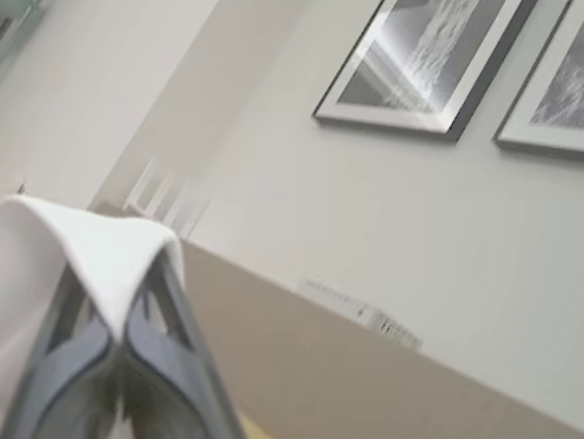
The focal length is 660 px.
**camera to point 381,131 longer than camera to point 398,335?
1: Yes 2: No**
1

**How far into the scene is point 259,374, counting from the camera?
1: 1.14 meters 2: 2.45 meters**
1

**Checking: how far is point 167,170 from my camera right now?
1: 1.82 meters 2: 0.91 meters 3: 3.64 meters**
1

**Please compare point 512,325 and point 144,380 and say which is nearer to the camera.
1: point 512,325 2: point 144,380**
2

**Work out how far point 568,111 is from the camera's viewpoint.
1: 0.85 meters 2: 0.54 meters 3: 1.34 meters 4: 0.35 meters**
3

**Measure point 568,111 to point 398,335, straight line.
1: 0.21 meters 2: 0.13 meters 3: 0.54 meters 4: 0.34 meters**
3

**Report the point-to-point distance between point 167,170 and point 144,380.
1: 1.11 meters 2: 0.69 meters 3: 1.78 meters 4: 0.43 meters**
3

